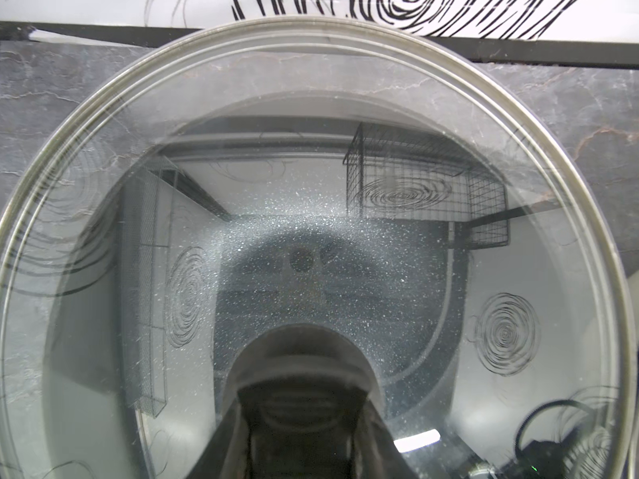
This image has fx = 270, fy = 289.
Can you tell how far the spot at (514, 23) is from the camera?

27.9 centimeters.

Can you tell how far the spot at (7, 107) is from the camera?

23.2 centimeters.

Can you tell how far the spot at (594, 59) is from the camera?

28.5 centimeters.

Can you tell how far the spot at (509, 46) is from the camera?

28.9 centimeters.

